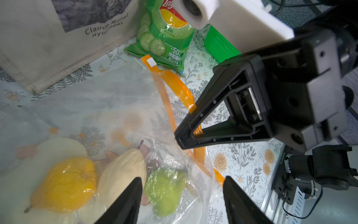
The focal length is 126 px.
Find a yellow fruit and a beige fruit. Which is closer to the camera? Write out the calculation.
Yellow fruit: at (66, 184), depth ≈ 18.5 cm
Beige fruit: at (124, 170), depth ≈ 21.0 cm
Comparison: 18.5 < 21.0
Closer to the camera: yellow fruit
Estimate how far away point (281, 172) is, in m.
0.375
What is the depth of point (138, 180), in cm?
9.0
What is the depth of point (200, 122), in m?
0.113
